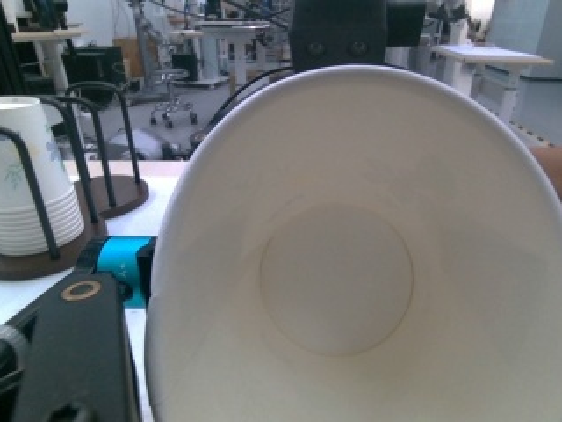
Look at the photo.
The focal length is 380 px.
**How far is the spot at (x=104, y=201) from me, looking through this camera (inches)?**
About 17.2in

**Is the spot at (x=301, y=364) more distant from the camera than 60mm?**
Yep

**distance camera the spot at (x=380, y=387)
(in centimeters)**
About 9.8cm

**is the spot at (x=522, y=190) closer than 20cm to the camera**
Yep

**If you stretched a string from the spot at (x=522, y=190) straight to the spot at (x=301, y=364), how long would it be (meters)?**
About 0.071m

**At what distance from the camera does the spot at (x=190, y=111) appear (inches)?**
About 133.5in

